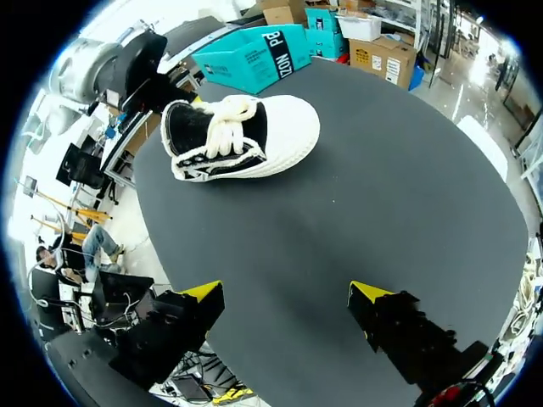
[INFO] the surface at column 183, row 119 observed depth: 6.7 inches.
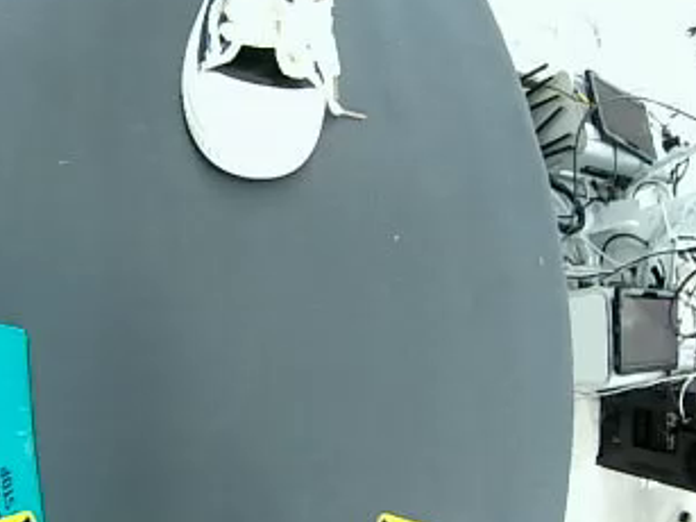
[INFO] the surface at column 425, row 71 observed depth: 15.4 inches.
